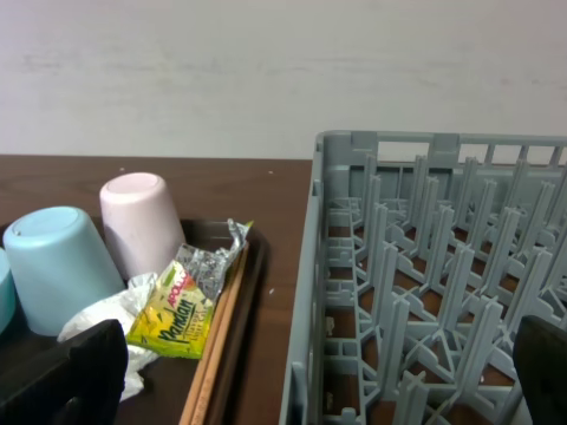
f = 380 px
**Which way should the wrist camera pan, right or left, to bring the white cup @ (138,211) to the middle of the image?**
left

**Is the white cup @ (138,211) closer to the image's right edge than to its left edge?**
no

